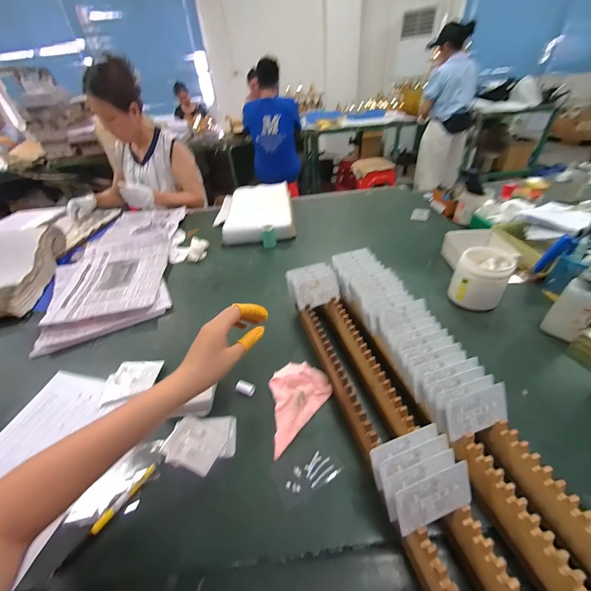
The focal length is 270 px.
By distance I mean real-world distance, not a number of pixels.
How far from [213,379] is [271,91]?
236.3 cm

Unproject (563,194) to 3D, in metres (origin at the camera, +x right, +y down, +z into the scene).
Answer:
(0.938, -0.355, 0.945)

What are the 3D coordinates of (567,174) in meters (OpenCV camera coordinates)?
(0.992, -0.442, 0.982)

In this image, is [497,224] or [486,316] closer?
[486,316]

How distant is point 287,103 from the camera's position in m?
2.005

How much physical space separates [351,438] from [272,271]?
19.20 inches

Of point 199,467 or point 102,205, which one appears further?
point 102,205

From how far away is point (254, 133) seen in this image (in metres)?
2.107

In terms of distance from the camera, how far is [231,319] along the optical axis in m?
0.354

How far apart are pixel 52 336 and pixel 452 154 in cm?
260.5

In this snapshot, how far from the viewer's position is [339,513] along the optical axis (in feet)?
1.099

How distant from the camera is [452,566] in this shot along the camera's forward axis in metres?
0.300

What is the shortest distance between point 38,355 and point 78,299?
0.184 m

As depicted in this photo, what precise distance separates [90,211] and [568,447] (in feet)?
5.281

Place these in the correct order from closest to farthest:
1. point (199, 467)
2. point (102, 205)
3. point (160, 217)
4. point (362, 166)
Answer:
point (199, 467) < point (160, 217) < point (102, 205) < point (362, 166)

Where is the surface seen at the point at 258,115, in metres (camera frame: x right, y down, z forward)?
(-0.277, -1.359, 2.030)

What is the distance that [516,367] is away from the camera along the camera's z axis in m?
0.458

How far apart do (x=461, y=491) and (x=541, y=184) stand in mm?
1331

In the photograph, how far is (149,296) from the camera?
0.696 metres

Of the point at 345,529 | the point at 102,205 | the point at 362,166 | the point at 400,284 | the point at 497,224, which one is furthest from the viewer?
the point at 362,166

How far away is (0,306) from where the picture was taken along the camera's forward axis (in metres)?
0.677

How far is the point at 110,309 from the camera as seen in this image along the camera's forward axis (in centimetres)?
66.0
